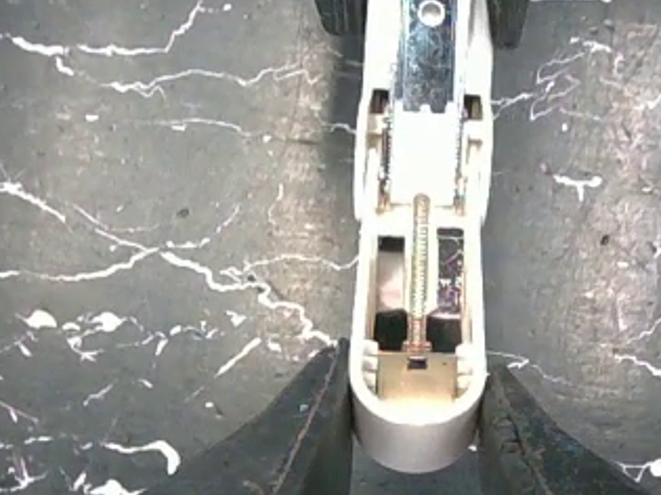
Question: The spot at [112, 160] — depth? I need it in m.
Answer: about 0.287 meters

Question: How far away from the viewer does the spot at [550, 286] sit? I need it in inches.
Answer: about 10.7 inches

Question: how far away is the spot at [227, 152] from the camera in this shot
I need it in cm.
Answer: about 28.4 centimeters

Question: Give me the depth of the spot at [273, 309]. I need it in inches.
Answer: about 10.9 inches

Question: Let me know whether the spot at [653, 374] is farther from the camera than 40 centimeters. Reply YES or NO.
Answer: NO

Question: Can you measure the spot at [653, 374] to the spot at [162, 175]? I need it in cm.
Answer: about 17.8 centimeters

